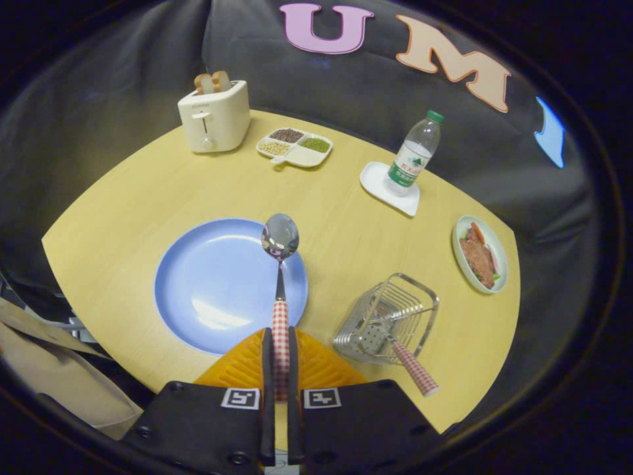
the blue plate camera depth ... 0.267 meters
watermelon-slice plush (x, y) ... not found
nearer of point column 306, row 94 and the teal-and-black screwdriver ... not visible
